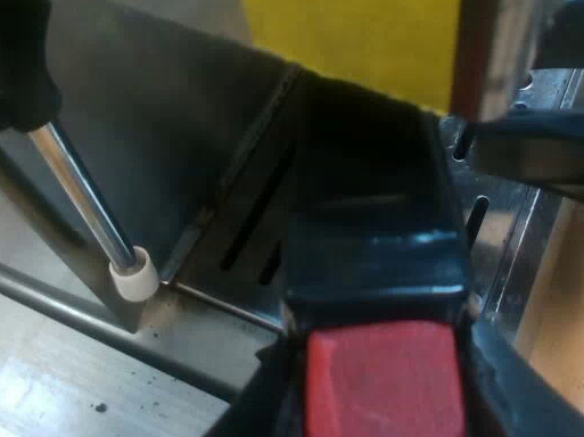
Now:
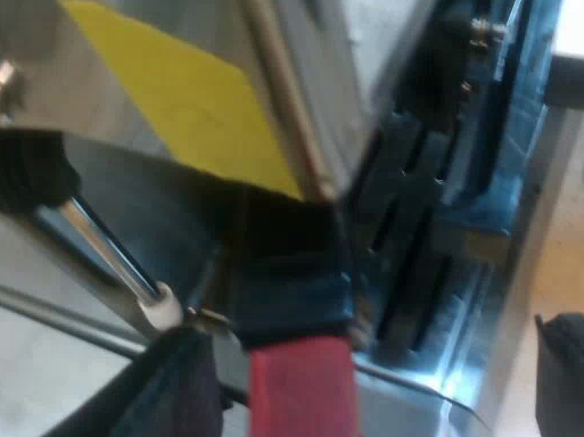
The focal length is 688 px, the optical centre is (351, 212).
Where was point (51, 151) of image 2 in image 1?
[32, 56]
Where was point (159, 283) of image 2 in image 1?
[136, 246]
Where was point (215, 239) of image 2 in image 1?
[198, 203]
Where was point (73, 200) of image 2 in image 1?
[49, 126]
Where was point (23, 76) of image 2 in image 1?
out of view
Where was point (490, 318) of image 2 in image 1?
[509, 320]
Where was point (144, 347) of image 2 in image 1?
[105, 321]
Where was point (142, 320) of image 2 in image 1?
[110, 288]
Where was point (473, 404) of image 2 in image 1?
hidden
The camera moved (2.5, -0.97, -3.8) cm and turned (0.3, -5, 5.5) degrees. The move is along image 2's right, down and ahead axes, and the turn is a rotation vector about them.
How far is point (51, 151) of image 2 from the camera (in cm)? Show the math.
In image 1: (32, 56)
Lens distortion: small
Without the rotation = (32, 56) rotated by (-0.3, 5, -5.5) degrees = (90, 93)
Parallax in y = 93 - 151 = -58 px
Pixels from centre = 93 - 212 = -119 px
Depth = (focal length * move down - pixels from centre * move ahead) / parallax = (688 * (-0.97) - (-119) * (-3.8)) / (-58) = (-667.36 - 452.2) / (-58) = -1119.56 / (-58) = 19.3 cm
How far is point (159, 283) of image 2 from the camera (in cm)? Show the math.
In image 1: (136, 246)
Lens distortion: small
Without the rotation = (136, 246) rotated by (-0.3, 5, -5.5) degrees = (204, 266)
Parallax in x = 204 - 159 = 45 px
Pixels from centre = 204 - 351 = -147 px
Depth = (focal length * move right - pixels from centre * move ahead) / parallax = (688 * 2.5 - (-147) * (-3.8)) / 45 = (1720 - 558.6) / 45 = 1161.4 / 45 = 25.8 cm
